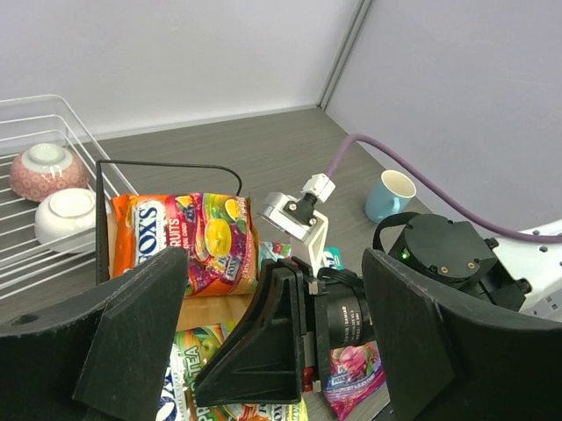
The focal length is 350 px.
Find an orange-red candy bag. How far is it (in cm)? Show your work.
Location: (189, 240)
Edges: (113, 245), (257, 245)
Span in the image = 257 − 113 = 144 px
Real span ≈ 15.6 cm
Depth = focal length × real span / span in the image = 350 × 15.6 / 144 = 37.9 cm
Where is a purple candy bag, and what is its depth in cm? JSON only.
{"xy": [352, 378], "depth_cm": 48.9}
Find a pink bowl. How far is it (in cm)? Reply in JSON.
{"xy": [42, 168], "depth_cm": 53.2}
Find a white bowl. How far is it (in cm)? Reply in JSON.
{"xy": [65, 215], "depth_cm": 48.1}
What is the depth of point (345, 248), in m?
0.702
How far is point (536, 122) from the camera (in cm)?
69.2
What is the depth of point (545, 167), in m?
0.701
